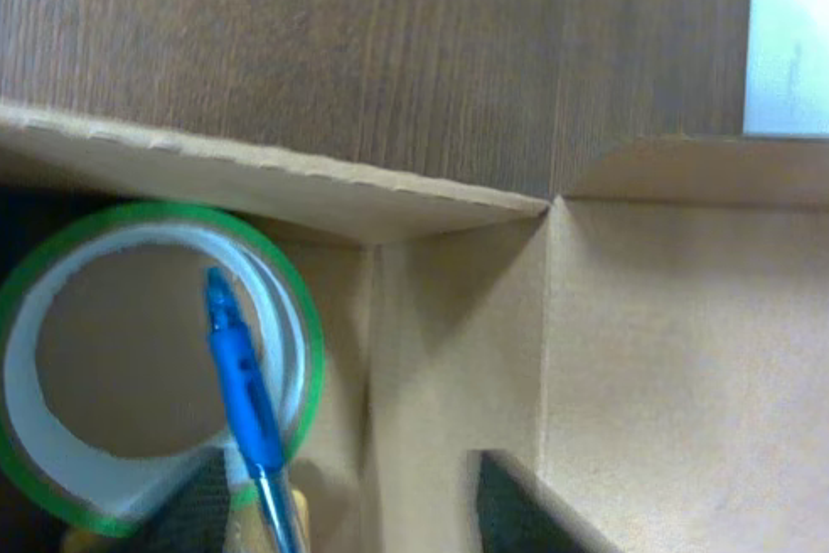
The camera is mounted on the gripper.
Before grasping the green tape roll at (154, 214), what lateral and vertical alignment move is needed in cm? Answer: left: 5 centimeters, then up: 2 centimeters
Lateral offset, tool tip to the blue pen at (248, 407) in cm? Answer: left: 3 centimeters
Approach-axis distance from fingertips to the green tape roll at (154, 214), please. Report lengths in cm. Answer: 7 centimeters
how far forward must the claw go to be level with the blue pen at (248, 407)
Report lengths in cm. Answer: 4 centimeters
